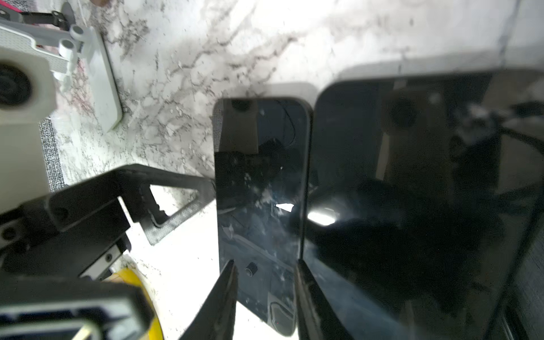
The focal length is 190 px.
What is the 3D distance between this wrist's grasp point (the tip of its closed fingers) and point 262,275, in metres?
0.040

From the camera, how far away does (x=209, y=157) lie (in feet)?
0.500

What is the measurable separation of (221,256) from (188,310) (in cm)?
12.8

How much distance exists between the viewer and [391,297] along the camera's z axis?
8.4 cm

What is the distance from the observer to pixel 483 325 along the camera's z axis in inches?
2.66

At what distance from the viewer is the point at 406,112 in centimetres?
6.9

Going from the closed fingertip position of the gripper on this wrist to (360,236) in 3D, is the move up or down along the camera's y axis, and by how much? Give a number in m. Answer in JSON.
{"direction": "up", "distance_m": 0.019}

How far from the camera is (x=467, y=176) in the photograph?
6.3cm

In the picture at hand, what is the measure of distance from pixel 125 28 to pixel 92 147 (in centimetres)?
23.2

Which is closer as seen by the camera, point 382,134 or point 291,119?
point 382,134

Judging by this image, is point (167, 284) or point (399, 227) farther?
point (167, 284)

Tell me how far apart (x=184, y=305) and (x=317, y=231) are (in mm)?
214

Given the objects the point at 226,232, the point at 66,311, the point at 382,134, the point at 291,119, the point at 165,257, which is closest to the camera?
the point at 66,311

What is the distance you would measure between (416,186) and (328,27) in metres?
0.075

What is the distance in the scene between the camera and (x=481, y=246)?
0.210ft

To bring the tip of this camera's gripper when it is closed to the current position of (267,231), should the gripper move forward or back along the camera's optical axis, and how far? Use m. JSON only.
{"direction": "forward", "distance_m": 0.024}

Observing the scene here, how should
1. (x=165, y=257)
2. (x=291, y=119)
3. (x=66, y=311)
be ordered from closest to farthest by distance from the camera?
(x=66, y=311), (x=291, y=119), (x=165, y=257)

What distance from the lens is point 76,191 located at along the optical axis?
0.385ft

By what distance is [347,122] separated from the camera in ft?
0.267

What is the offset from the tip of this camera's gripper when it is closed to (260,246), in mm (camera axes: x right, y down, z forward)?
(-1, 1, 30)

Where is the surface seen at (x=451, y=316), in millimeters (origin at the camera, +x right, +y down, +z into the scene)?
(72, 55, 72)

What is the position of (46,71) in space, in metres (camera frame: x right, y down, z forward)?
(-0.118, -0.047, 0.103)

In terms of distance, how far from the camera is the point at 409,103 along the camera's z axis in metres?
0.068

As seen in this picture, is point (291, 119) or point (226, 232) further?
point (226, 232)

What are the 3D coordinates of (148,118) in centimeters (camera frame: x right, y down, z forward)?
(-12.0, -4.4, 19.9)

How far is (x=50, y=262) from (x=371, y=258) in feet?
0.541

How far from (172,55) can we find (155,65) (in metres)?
0.028
